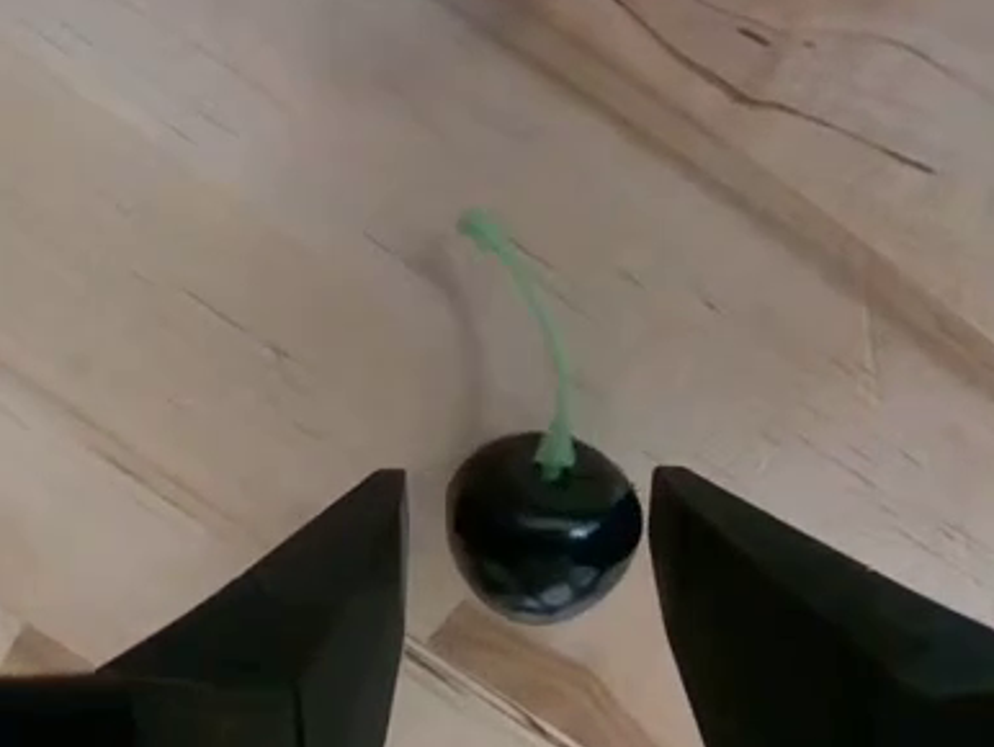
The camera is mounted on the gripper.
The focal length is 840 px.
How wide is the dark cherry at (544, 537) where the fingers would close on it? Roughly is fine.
1 in
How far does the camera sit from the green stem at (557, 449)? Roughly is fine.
4 in
